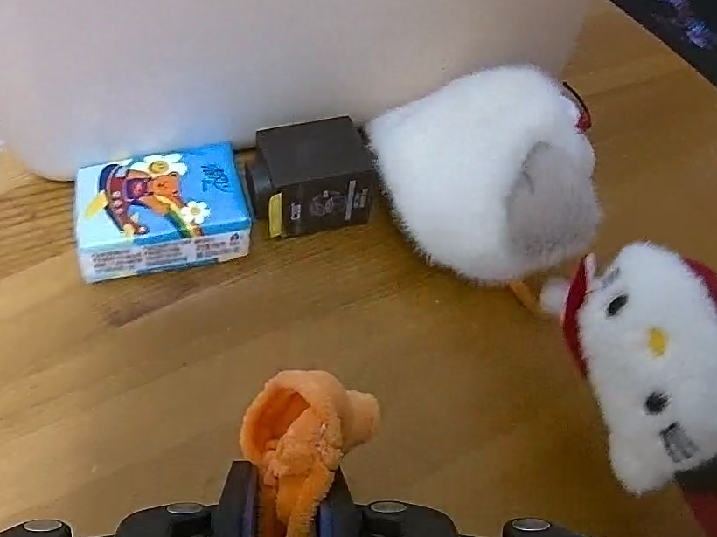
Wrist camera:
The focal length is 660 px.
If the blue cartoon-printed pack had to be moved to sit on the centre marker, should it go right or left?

Right

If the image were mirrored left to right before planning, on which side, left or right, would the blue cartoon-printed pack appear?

Right

